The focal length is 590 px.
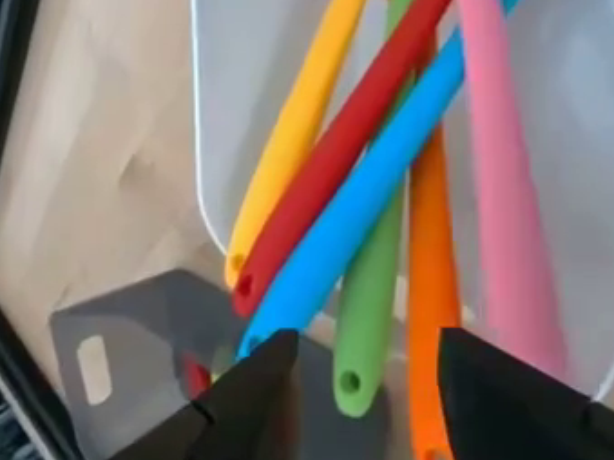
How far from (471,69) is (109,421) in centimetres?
35.4

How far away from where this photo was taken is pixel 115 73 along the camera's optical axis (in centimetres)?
35.1

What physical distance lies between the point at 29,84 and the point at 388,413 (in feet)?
1.094

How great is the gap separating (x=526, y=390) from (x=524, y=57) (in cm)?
15.2

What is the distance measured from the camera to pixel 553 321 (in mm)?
143

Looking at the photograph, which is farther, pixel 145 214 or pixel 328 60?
pixel 145 214

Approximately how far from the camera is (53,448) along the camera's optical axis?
2.197 feet

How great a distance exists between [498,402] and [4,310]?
68.6cm

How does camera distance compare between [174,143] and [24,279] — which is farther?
[24,279]

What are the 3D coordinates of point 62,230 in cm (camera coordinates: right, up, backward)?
(-19.9, -0.1, -47.9)

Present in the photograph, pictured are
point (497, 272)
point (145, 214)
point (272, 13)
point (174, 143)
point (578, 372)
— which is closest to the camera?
point (497, 272)

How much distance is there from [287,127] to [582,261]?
0.117m

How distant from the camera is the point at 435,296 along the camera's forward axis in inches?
6.20

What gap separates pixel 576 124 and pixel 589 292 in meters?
0.062

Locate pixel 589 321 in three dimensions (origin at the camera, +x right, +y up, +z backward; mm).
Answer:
(106, -34, -217)

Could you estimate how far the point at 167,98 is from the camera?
0.327m

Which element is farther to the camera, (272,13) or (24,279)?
(24,279)

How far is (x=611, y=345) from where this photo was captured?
21.5 centimetres

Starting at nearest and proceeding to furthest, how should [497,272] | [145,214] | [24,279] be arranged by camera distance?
[497,272] < [145,214] < [24,279]

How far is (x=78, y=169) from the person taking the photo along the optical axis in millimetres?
422

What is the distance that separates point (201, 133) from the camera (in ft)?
0.626

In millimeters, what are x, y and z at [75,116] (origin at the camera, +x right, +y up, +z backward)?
(-156, 76, -398)

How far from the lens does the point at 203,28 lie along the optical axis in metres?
0.177
